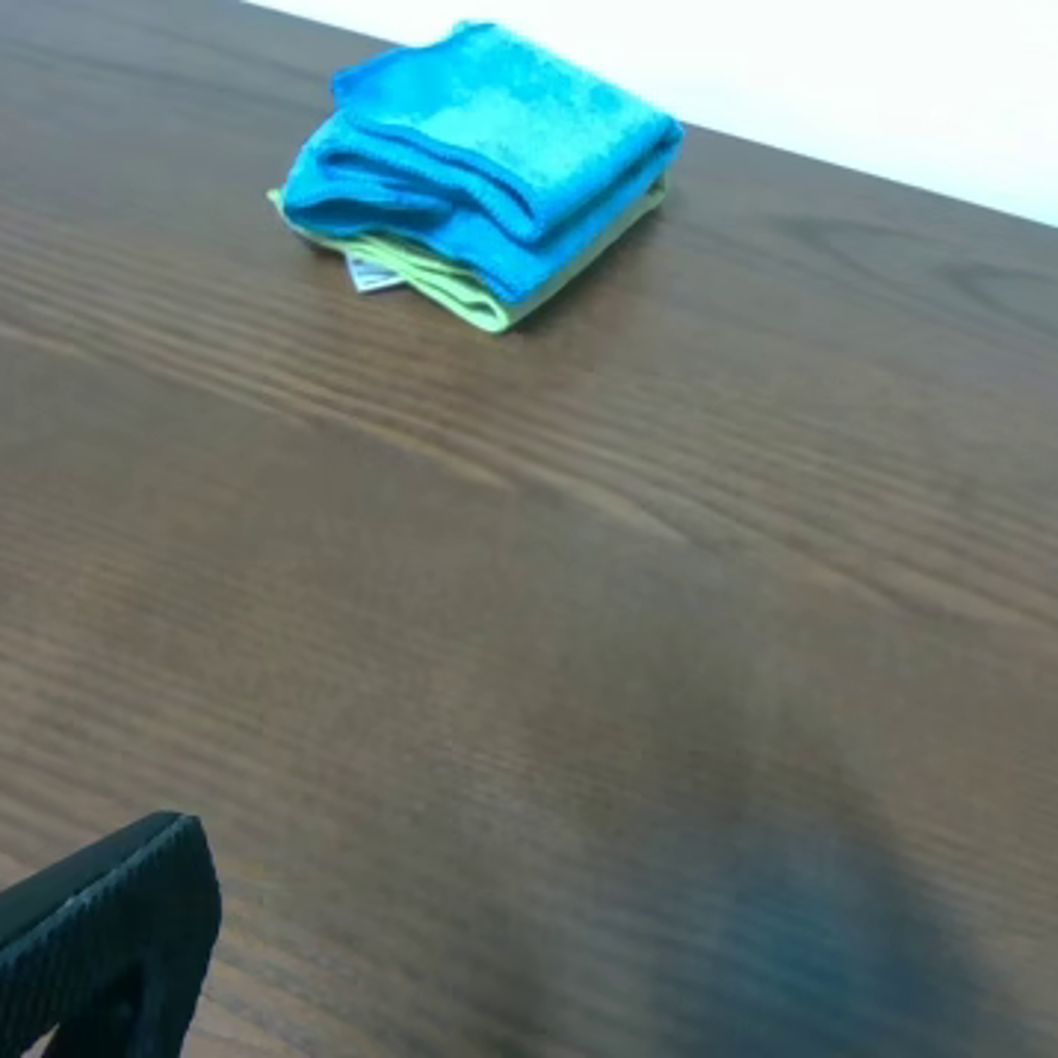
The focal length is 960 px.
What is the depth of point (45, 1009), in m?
0.070
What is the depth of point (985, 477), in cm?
37.9
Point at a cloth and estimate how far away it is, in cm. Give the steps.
Position in the image: (486, 155)
Edge pixels: (336, 96), (603, 229)
Span in pixels = √((603 − 336)² + (229 − 96)²) = 298 px
True span ≈ 11.4 cm
Distance = focal length × true span ÷ span in pixels = 960 × 11.4 ÷ 298 = 36.7 cm
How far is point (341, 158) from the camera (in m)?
0.348
